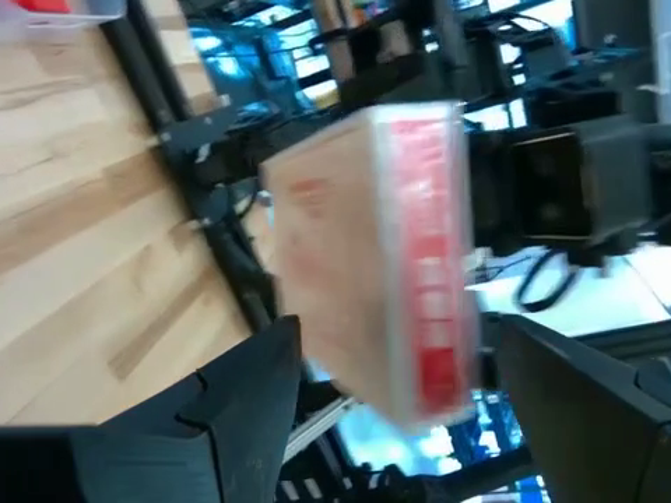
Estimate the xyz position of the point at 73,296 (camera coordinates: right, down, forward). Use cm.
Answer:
(-22.3, 3.9, 39.9)

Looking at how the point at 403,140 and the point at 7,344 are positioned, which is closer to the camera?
the point at 403,140

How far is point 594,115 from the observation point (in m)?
0.255

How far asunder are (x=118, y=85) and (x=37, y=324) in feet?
0.922

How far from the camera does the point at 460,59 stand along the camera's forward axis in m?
0.188

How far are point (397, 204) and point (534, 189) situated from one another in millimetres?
122

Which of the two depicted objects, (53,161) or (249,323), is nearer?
(53,161)

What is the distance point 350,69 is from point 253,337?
6.71 inches

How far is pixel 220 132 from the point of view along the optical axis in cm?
62.9

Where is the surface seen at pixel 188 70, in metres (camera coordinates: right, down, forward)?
(-0.206, -0.254, 0.649)

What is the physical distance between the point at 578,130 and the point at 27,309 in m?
0.391

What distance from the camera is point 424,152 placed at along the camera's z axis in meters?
0.104

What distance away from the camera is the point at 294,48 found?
2711 mm

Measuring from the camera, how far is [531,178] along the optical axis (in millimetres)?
198

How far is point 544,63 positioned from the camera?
0.388 meters

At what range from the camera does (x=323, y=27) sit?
1.619 metres

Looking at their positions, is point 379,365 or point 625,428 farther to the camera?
point 379,365
